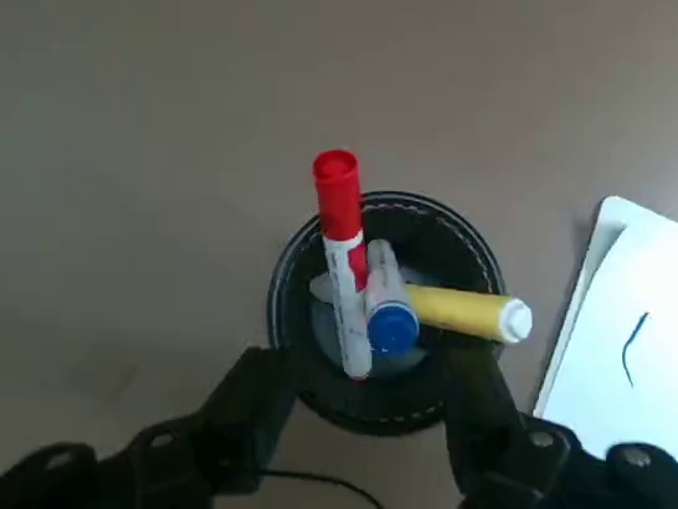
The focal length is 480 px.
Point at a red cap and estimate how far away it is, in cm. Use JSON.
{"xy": [335, 168], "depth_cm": 15.4}
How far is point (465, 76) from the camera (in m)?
0.308
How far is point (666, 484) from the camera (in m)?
0.084
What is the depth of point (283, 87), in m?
0.294
